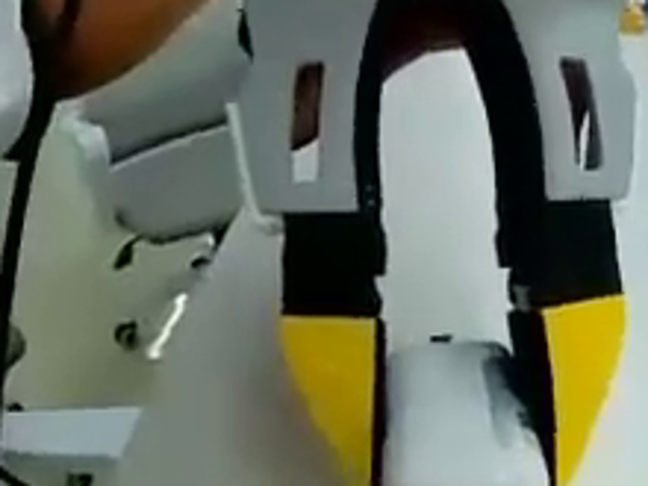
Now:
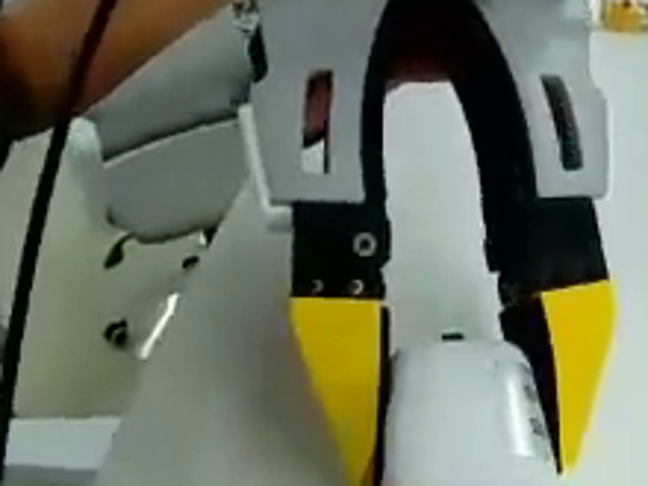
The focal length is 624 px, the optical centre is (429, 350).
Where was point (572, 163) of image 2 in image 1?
moved
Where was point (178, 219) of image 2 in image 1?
[192, 218]
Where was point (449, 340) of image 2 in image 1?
moved
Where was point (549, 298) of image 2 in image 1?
moved
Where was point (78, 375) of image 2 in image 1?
[89, 375]
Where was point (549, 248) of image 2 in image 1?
moved
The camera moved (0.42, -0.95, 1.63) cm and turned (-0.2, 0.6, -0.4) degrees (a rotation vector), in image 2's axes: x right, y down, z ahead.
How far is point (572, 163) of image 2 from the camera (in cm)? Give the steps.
Same point in image 1: it moved, so can't triangulate
Estimated depth ~ 15.6 cm
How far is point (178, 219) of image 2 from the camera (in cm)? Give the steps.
Same point in image 1: (192, 218)
Lens distortion: too large to triangulate
Estimated depth ~ 109.2 cm
